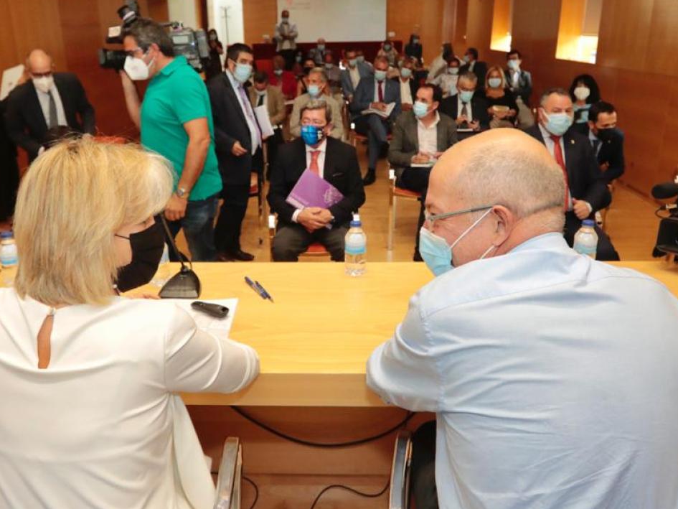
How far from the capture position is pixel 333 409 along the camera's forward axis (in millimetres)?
2189

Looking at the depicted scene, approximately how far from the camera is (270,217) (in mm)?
3456

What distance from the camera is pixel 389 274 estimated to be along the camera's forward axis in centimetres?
214

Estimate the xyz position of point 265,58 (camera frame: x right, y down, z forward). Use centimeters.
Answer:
(-157, -416, 1293)

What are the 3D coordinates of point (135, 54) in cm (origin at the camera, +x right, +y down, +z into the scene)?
(-102, -100, 301)

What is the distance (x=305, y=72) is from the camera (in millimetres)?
10473

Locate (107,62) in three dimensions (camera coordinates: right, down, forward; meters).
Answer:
(-1.43, -1.19, 3.74)

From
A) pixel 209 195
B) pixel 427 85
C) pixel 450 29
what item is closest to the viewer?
pixel 209 195

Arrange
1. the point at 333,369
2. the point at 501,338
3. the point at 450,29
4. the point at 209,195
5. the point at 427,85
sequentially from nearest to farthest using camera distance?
the point at 501,338 → the point at 333,369 → the point at 209,195 → the point at 427,85 → the point at 450,29

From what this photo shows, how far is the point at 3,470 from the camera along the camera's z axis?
1.14 meters

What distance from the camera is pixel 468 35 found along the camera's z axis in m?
14.0

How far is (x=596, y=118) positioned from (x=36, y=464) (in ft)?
16.4

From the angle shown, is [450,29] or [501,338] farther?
[450,29]

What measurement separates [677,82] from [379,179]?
305 cm

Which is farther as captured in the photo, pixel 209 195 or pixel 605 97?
pixel 605 97

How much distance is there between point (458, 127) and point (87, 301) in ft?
17.4

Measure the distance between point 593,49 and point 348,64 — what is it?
3506 mm

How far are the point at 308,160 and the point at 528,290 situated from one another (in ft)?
8.97

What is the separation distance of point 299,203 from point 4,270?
5.43ft

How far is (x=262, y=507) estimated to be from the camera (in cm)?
220

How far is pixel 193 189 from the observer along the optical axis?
10.6 feet

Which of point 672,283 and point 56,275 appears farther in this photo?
point 672,283

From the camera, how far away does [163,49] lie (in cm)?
302
